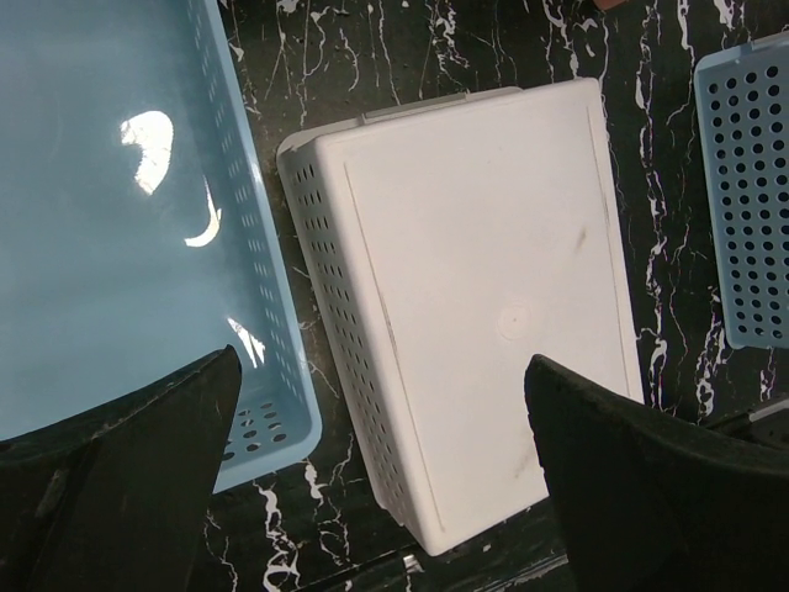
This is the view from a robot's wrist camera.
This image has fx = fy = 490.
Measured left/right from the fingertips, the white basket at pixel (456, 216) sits 42 millimetres to the right.
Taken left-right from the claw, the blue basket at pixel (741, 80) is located 303 millimetres to the right.
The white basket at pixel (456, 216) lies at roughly 278 millimetres from the camera.
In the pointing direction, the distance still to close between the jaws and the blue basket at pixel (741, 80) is 325 millimetres.
